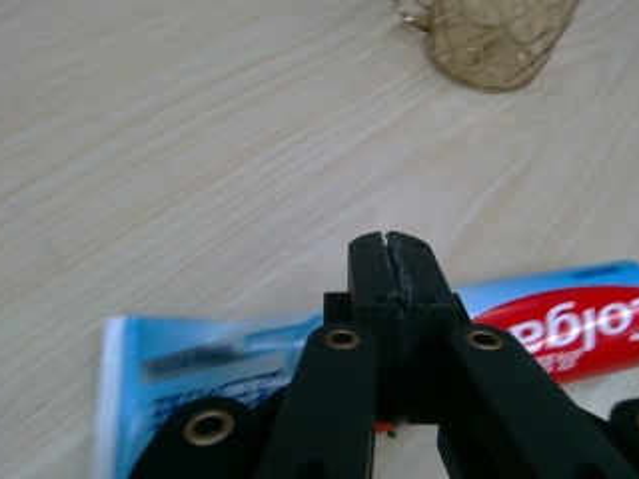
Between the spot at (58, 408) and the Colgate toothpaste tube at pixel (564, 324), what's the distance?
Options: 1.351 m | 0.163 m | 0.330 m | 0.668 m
0.163 m

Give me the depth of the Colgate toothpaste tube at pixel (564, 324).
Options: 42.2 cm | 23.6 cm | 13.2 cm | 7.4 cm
13.2 cm

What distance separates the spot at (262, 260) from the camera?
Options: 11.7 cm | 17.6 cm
17.6 cm

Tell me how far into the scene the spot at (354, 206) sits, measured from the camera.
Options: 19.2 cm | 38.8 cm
19.2 cm

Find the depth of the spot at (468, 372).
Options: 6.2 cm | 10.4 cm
6.2 cm

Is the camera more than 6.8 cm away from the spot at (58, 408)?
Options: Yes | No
Yes

